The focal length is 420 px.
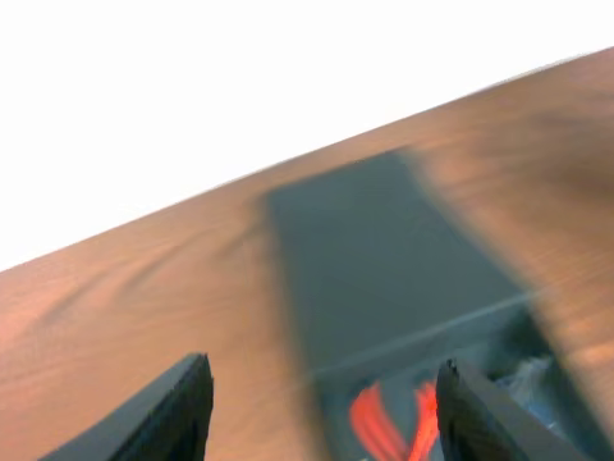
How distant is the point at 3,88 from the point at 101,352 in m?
0.26

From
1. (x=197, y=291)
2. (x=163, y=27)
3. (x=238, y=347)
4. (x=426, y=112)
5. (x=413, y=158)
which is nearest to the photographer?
(x=163, y=27)

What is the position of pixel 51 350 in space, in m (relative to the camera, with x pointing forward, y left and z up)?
(0.440, 0.264, -0.124)

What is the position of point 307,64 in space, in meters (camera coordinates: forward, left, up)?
(0.418, -0.001, 0.167)

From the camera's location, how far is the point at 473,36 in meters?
0.46

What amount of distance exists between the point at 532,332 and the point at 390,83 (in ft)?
1.00

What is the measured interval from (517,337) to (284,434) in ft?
0.72

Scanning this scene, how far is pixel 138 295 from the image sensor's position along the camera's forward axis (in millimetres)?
459

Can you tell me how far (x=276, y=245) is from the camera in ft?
1.53

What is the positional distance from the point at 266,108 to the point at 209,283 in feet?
0.65

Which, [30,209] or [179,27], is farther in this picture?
[30,209]

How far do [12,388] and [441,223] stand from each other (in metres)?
0.46

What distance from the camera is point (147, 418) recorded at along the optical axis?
6.5 cm

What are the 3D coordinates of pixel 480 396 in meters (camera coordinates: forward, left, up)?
(0.072, -0.031, -0.029)

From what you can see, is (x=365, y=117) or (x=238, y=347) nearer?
(x=238, y=347)

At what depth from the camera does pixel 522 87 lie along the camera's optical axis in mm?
533

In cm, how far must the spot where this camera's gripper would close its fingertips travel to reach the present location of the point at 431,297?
26.5

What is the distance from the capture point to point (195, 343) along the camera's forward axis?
421 millimetres

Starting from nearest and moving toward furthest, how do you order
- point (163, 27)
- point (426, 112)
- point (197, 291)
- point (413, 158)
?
1. point (163, 27)
2. point (197, 291)
3. point (413, 158)
4. point (426, 112)

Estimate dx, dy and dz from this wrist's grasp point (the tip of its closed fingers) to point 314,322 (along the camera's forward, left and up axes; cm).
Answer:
(25.7, -0.3, -4.4)

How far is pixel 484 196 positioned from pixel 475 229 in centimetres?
4.6

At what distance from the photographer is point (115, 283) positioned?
1.545 feet

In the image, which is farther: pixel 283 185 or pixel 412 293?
pixel 283 185

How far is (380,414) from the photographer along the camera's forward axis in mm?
360

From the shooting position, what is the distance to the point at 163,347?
42.5 centimetres

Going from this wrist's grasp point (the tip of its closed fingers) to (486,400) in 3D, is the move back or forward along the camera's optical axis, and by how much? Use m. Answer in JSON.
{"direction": "back", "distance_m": 0.025}

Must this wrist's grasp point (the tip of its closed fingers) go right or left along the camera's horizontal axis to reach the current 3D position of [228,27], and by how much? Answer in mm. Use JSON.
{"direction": "left", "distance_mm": 71}
